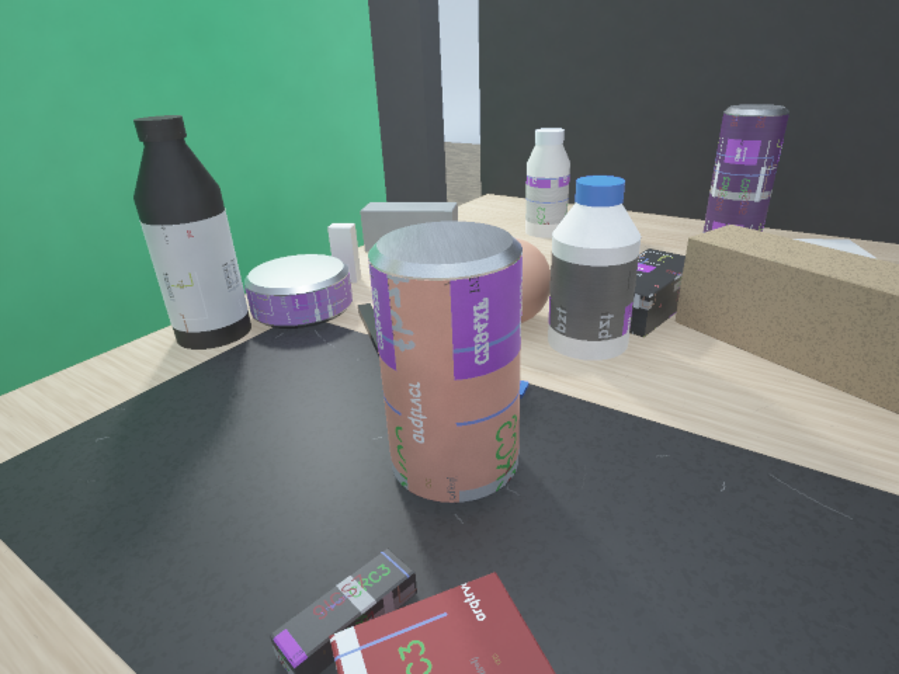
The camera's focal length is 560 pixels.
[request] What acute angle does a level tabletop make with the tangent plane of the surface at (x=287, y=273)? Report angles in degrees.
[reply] Roughly 0 degrees.
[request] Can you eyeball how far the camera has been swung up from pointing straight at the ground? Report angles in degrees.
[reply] Roughly 62 degrees.
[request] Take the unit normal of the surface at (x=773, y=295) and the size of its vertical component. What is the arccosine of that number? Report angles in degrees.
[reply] Roughly 90 degrees.
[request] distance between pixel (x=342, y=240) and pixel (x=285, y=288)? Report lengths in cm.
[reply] Roughly 9.8 centimetres.
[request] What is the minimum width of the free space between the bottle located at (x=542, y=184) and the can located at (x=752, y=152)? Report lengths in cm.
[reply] Roughly 14.1 centimetres.
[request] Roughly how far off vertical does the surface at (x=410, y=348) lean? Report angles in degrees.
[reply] Roughly 0 degrees.
